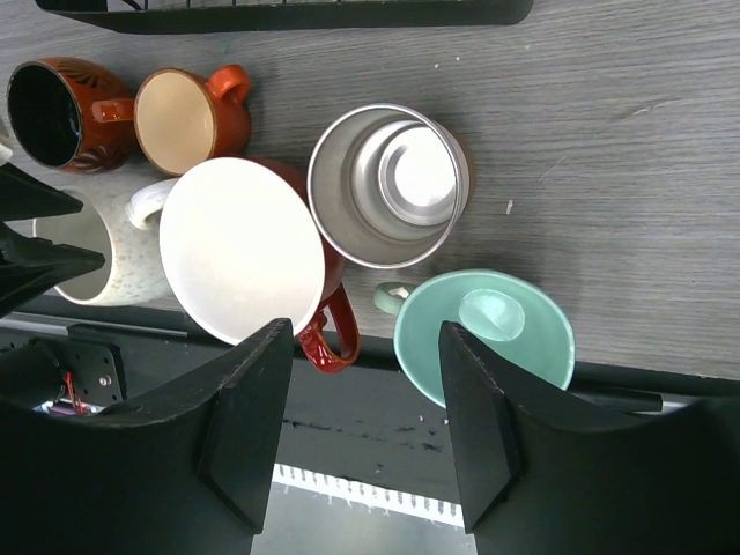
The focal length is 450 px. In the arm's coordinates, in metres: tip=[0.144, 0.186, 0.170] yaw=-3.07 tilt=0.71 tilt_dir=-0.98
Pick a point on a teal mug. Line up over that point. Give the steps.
Teal mug: at (507, 312)
Going straight down, the gripper lands at: (463, 244)
Gap right in the image ≈ 0.031 m
Gap up in the image ≈ -0.041 m
Image right, in the arm's axes = (cos(yaw), sin(yaw)) = (cos(-3.07), sin(-3.07)) = (-0.997, -0.072)
Image up, in the arm's axes = (-sin(yaw), cos(yaw)) = (0.072, -0.997)
Move = gap right · image right + gap up · image up = 0.031 · (-0.997, -0.072) + (-0.041) · (0.072, -0.997) = (-0.034, 0.039) m
Goal = tip + move = (0.144, 0.186) + (-0.034, 0.039) = (0.110, 0.225) m
Distance to move = √((-0.034)² + 0.039²) = 0.052 m
Lined up before the move (within 0.02 m)? 0.052 ≥ 0.02, so no
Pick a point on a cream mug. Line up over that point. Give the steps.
Cream mug: at (132, 278)
Going straight down, the gripper lands at: (463, 244)
Gap right in the image ≈ -0.194 m
Gap up in the image ≈ -0.024 m
Image right, in the arm's axes = (cos(yaw), sin(yaw)) = (cos(-3.07), sin(-3.07)) = (-0.997, -0.072)
Image up, in the arm's axes = (-sin(yaw), cos(yaw)) = (0.072, -0.997)
Move = gap right · image right + gap up · image up = -0.194 · (-0.997, -0.072) + (-0.024) · (0.072, -0.997) = (0.192, 0.038) m
Goal = tip + move = (0.144, 0.186) + (0.192, 0.038) = (0.336, 0.224) m
Distance to move = √(0.192² + 0.038²) = 0.196 m
Lined up before the move (within 0.02 m)? 0.196 ≥ 0.02, so no
